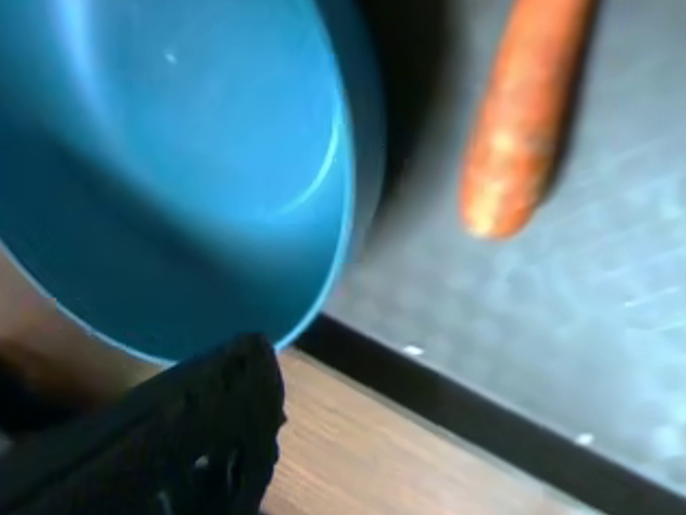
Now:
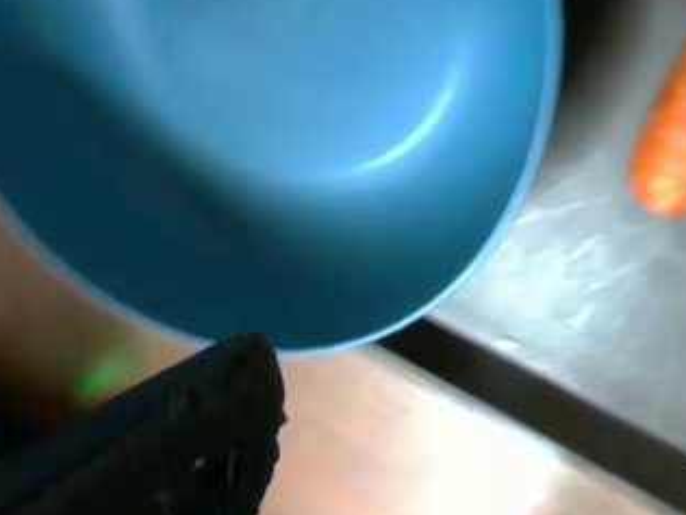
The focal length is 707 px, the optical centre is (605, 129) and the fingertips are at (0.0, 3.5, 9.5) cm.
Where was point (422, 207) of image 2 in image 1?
[321, 239]
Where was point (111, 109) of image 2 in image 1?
[100, 178]
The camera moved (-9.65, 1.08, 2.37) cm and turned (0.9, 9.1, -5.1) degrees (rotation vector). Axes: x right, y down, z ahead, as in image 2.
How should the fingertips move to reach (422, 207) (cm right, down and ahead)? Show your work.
In image 1: (321, 239)
Lens distortion: small
Without the rotation = (321, 239) rotated by (-0.9, -9.1, 5.1) degrees = (169, 227)
Shift in x = 169 - 422 = -253 px
Pixels from centre = 169 - 605 = -436 px
Depth = (focal length * move right - pixels from centre * move ahead) / shift = (707 * (-9.65) - (-436) * 2.37) / (-253) = (-6822.55 - (-1033.32)) / (-253) = -5789.23 / (-253) = 22.9 cm
Right of the camera = (x - centre x) * depth / focal length = (422 - 605) * 22.9 / 707 = -5.9 cm
Down from the camera = (y - centre y) * depth / focal length = (207 - 129) * 22.9 / 707 = 2.5 cm
Offset = (right, down, depth) - fingertips = (-5.9, 2.5, 22.9) - (0.0, 3.5, 9.5) = (-5.9, -1.0, 13.4) cm
If I closed now, would that point be between the fingertips? no
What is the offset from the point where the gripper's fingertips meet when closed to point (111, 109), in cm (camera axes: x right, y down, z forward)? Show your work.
In image 1: (100, 178)
Lens distortion: small
Without the rotation = (100, 178) rotated by (-0.9, -9.1, 5.1) degrees = (-97, 140)
Shift in x = -97 - 111 = -208 px
Pixels from centre = -97 - 605 = -702 px
Depth = (focal length * move right - pixels from centre * move ahead) / shift = (707 * (-9.65) - (-702) * 2.37) / (-208) = (-6822.55 - (-1663.74)) / (-208) = -5158.81 / (-208) = 24.8 cm
Right of the camera ~ -17.5 cm
Down from the camera ~ -0.7 cm
Offset = (right, down, depth) - fingertips = (-17.5, -0.7, 24.8) - (0.0, 3.5, 9.5) = (-17.5, -4.2, 15.3) cm
If I closed now, would that point be between the fingertips? no
